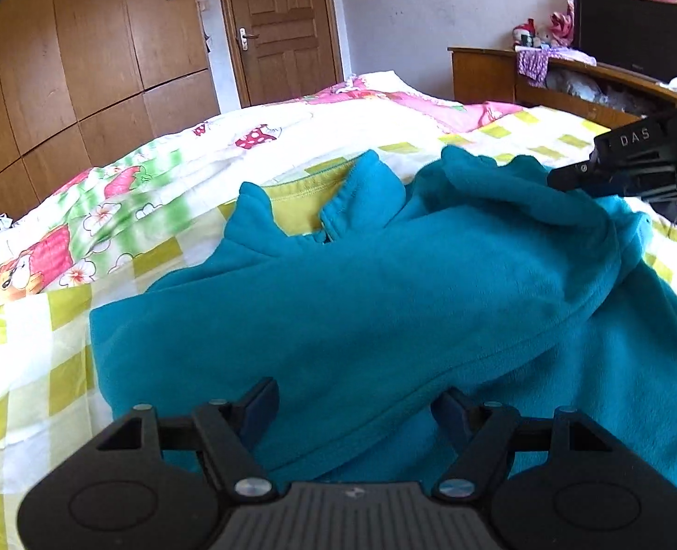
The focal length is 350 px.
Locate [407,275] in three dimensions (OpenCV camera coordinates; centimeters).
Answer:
(4.3, 0.0, 21.1)

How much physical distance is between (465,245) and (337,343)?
0.114m

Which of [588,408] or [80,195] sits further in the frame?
[80,195]

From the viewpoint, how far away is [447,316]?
0.179 m

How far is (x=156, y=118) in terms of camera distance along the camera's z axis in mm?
1636

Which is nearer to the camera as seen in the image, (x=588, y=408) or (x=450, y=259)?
(x=588, y=408)

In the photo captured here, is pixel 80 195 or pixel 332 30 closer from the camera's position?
pixel 80 195

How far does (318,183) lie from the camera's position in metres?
0.325

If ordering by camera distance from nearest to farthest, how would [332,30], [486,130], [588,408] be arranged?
[588,408], [486,130], [332,30]

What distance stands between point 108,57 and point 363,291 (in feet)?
6.759

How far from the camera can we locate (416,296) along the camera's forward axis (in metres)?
0.198

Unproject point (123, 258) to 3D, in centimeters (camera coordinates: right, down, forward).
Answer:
(-24.0, -2.3, 33.4)

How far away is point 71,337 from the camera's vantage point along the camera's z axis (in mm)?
246

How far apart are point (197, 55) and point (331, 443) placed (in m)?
2.132

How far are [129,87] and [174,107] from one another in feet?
1.026

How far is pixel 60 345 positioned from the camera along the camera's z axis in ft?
0.787

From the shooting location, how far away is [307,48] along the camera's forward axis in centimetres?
233.5

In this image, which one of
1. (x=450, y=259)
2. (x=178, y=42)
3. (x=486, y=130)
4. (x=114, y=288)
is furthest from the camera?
(x=178, y=42)

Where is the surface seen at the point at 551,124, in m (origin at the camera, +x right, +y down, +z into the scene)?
(0.401, -0.300, 0.531)

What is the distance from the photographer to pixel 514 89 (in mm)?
1051

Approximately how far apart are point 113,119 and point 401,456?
2097 millimetres

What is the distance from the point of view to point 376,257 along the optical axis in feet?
0.743

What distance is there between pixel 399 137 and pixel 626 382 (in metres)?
0.428
